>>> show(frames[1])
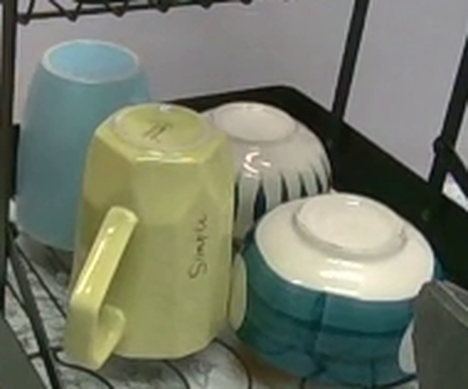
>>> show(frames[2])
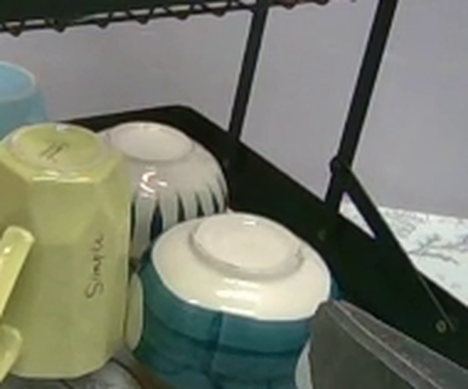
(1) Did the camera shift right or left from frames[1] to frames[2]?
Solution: right
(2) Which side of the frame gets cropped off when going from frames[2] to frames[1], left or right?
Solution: right
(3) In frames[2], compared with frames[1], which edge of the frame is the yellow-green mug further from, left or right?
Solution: right
